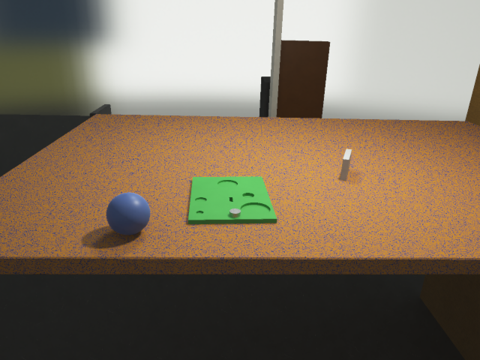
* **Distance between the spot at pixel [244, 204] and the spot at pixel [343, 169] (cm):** 26.8
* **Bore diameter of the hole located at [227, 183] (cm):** 4.2
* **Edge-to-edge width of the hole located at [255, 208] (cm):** 5.4
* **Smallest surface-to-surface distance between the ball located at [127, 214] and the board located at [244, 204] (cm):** 6.4
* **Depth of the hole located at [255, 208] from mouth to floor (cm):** 0.5
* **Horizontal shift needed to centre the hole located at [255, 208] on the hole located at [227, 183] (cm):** 12.7
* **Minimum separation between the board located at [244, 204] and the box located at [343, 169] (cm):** 17.6
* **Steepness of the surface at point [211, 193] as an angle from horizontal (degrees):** 0
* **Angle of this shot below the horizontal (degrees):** 22
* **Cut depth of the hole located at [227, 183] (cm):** 0.4
